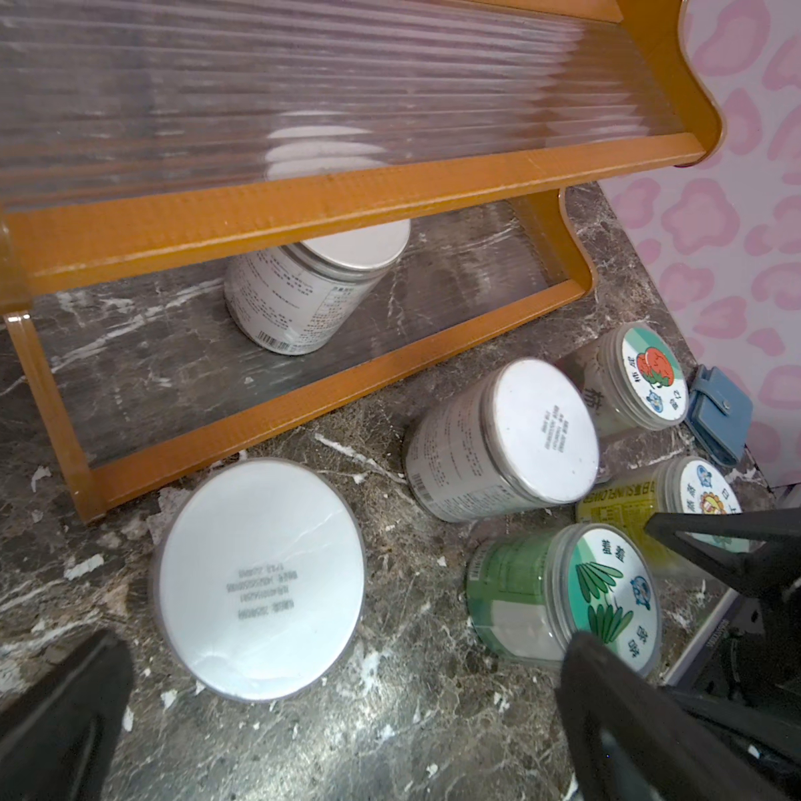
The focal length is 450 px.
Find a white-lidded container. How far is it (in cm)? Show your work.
Position in the image: (259, 557)
Opposite edges: (184, 504), (338, 657)
Size in pixels = sqrt((338 - 184)**2 + (657 - 504)**2) = 217 px
Physical size ~ 8.3 cm
Depth = focal length * physical size / size in pixels = 450 * 8.3 / 217 = 17.2 cm
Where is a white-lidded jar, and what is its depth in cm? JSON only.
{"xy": [500, 452], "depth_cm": 25.3}
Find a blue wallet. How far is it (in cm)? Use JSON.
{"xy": [718, 418], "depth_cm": 51.6}
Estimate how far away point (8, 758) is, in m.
0.061
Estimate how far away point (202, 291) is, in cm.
31.0
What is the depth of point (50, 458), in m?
0.245
